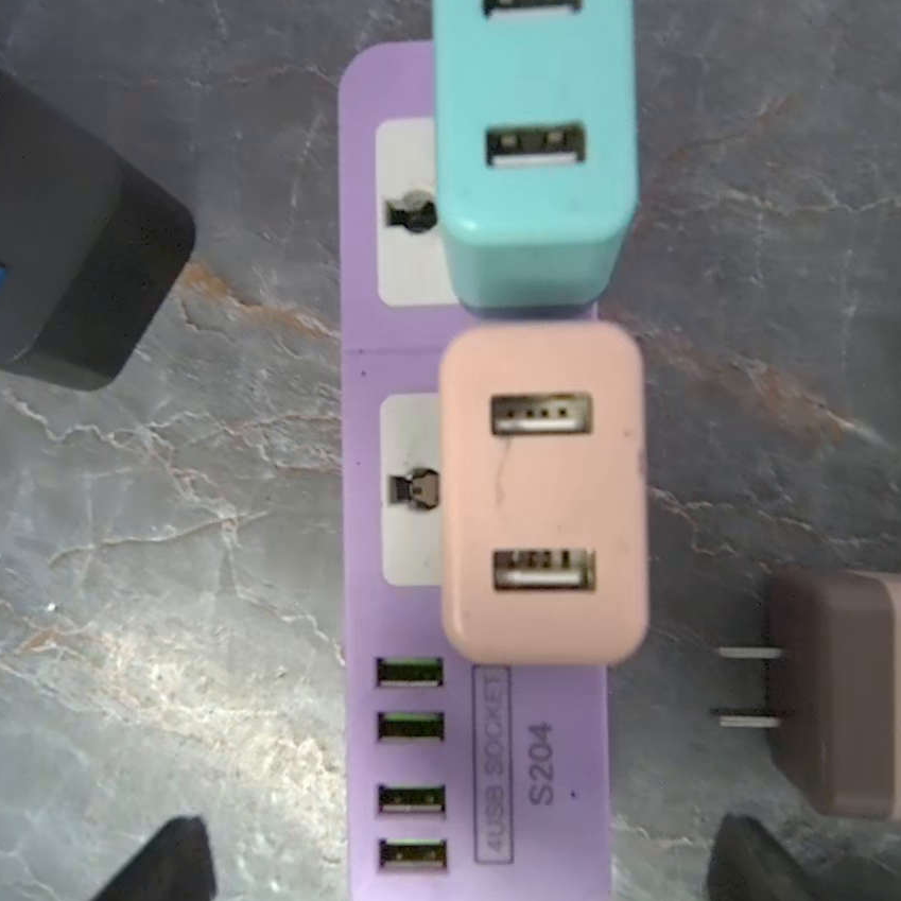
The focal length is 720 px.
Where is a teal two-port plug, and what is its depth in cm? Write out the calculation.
Pixel: (535, 61)
Edge pixels: (436, 113), (636, 108)
Size in pixels = sqrt((636 - 436)**2 + (113 - 108)**2) = 200 px
Real size ~ 2.5 cm
Distance = focal length * real size / size in pixels = 720 * 2.5 / 200 = 9.0 cm
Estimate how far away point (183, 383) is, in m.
0.171
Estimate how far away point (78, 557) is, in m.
0.172
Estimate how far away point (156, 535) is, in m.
0.171
